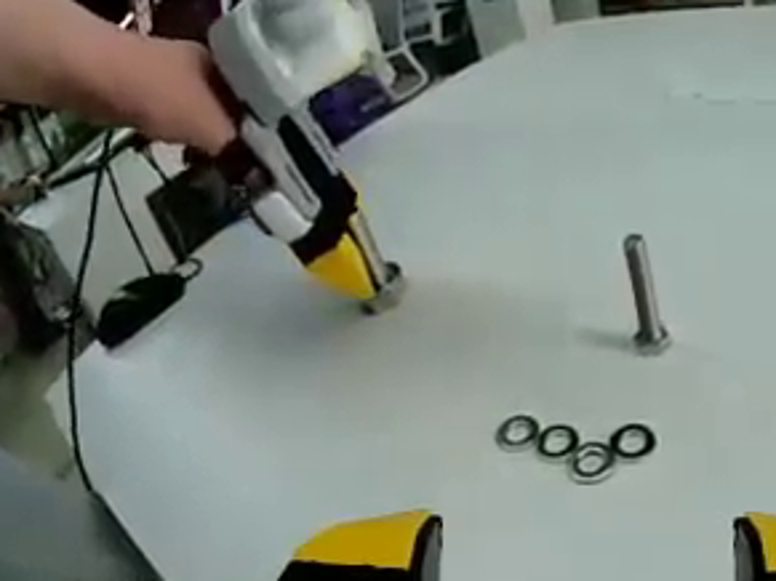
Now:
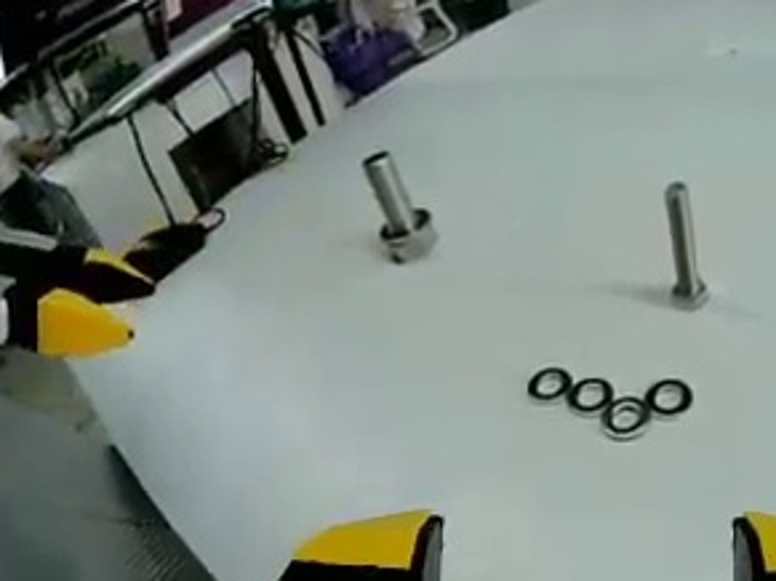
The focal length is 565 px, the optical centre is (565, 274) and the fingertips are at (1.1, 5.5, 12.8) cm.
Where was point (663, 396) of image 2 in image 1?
[627, 440]
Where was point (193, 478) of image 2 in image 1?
[175, 523]
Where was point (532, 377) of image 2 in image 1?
[500, 424]
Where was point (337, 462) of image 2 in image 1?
[315, 509]
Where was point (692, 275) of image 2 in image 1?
[653, 322]
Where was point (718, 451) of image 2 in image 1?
[685, 489]
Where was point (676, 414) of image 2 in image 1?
[639, 457]
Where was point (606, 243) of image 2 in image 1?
[572, 291]
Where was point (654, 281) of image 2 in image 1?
[617, 328]
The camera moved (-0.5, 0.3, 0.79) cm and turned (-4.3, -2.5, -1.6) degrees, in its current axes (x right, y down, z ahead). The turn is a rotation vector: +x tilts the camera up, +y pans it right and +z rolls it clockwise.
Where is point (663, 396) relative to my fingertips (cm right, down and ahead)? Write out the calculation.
Match in image 1: (627, 440)
Lens distortion: small
Without the rotation = (627, 440) rotated by (4.3, 2.5, 1.6) degrees = (647, 398)
Parallax in x = 647 - 663 = -16 px
Pixels from centre = 647 - 565 = 82 px
Depth = (focal length * move right - pixels from centre * move ahead) / parallax = (565 * (-0.5) - 82 * 0.79) / (-16) = (-282.5 - 64.78) / (-16) = -347.28 / (-16) = 21.7 cm
Right of the camera = (x - centre x) * depth / focal length = (663 - 565) * 21.7 / 565 = 3.8 cm
Down from the camera = (y - centre y) * depth / focal length = (396 - 274) * 21.7 / 565 = 4.7 cm
From the fingertips = (right, down, depth) - fingertips = (3.8, 4.7, 21.7) - (1.1, 5.5, 12.8) = (2.7, -0.8, 8.9) cm
Between the fingers? no
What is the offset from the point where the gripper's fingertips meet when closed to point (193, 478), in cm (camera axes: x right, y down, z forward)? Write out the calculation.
Match in image 1: (175, 523)
Lens distortion: too large to triangulate
Estimated depth ≈ 23.7 cm
Right of the camera ≈ -19.8 cm
Down from the camera ≈ 10.9 cm
From the fingertips = (right, down, depth) - fingertips = (-19.8, 10.9, 23.7) - (1.1, 5.5, 12.8) = (-20.9, 5.4, 10.9) cm
Between the fingers? no
